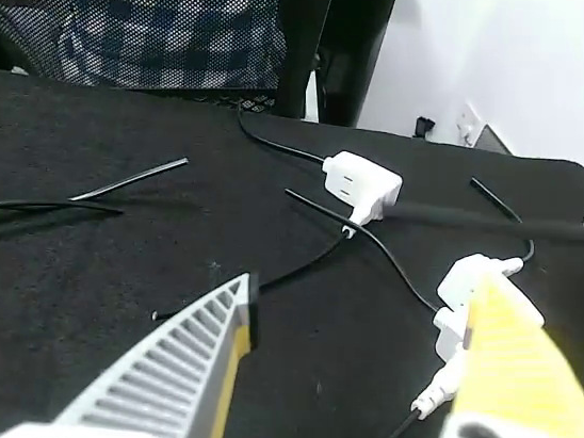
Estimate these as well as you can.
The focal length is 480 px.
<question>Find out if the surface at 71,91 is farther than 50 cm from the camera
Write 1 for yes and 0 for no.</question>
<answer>0</answer>
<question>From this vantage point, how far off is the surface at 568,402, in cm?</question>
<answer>about 8.5 cm</answer>
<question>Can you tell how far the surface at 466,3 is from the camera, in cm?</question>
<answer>about 151.2 cm</answer>
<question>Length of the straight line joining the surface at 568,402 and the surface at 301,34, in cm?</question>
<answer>about 53.3 cm</answer>
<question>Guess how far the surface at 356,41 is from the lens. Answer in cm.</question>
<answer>about 160.5 cm</answer>
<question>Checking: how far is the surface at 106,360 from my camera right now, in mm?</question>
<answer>about 209 mm</answer>
